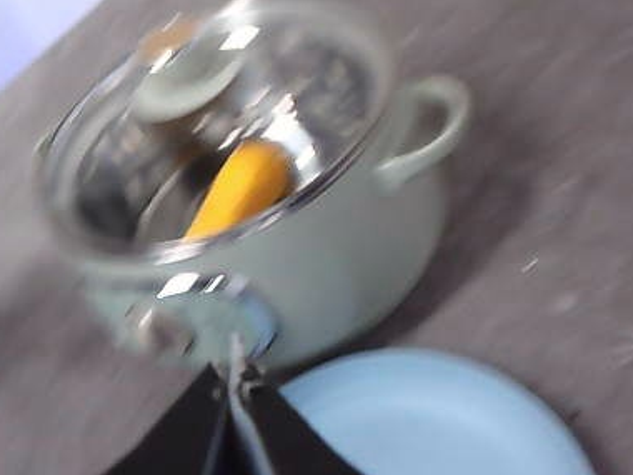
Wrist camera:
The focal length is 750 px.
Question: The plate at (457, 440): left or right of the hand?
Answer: right

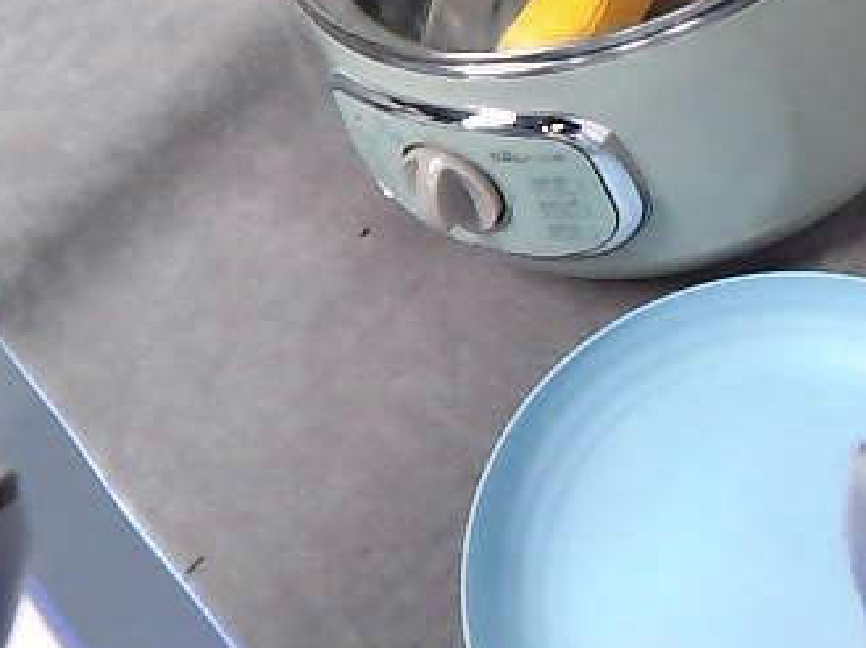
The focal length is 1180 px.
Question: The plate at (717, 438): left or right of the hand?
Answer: right

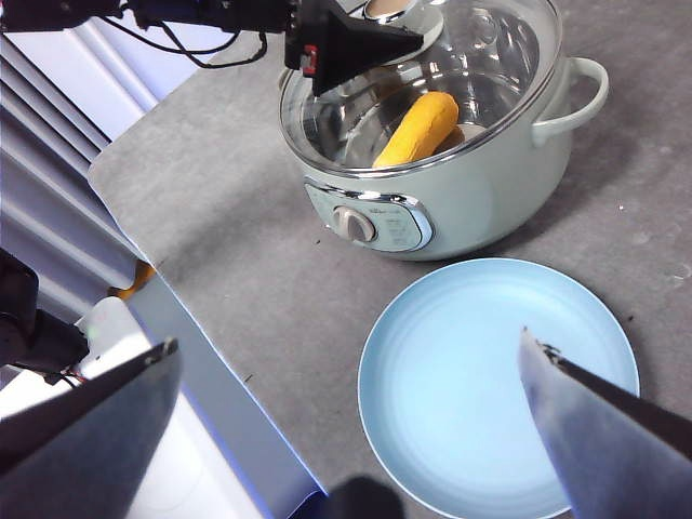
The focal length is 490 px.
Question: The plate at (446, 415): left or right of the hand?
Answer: right

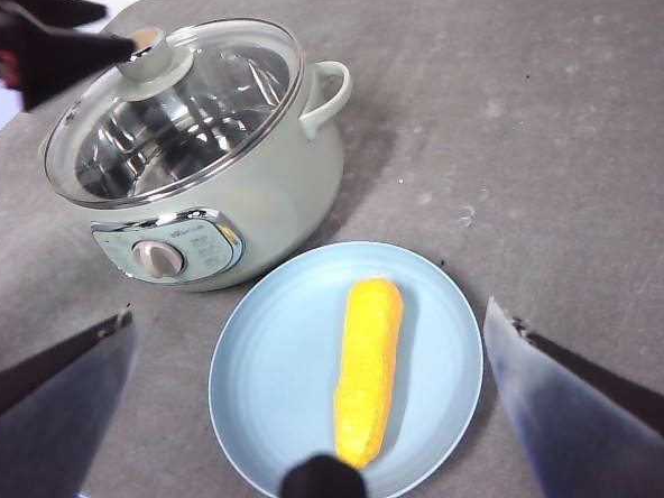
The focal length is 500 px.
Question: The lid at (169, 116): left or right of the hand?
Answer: left

